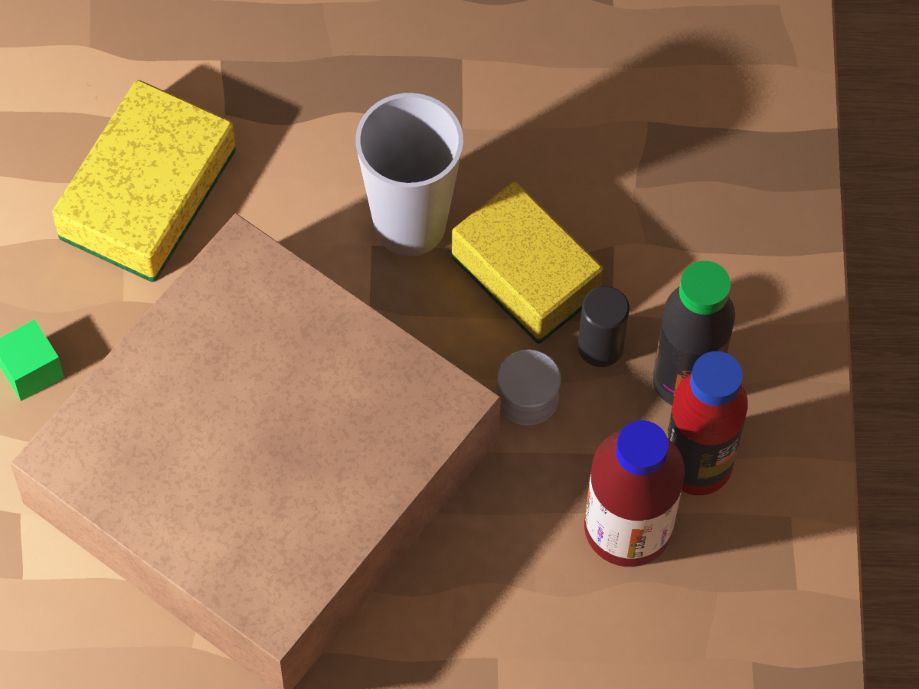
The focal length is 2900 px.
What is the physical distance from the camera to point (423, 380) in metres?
1.793

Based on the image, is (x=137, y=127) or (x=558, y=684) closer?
(x=558, y=684)

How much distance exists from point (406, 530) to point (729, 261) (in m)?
0.296

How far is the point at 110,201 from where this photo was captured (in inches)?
73.94

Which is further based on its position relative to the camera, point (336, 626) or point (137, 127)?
point (137, 127)

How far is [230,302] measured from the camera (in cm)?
181.4

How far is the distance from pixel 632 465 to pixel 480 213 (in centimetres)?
24.8

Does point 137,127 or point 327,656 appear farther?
point 137,127

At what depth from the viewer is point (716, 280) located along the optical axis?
1.746m

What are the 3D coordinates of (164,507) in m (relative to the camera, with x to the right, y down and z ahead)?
(-0.179, 0.099, 1.755)

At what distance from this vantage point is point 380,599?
180.3cm

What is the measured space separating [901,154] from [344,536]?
1.231m

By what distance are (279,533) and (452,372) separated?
0.150m

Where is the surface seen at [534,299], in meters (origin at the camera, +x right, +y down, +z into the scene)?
(0.048, -0.029, 1.849)

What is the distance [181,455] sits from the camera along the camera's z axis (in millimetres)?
1770

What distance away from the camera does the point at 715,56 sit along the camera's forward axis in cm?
197.4

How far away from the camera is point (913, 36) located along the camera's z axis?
9.478 feet
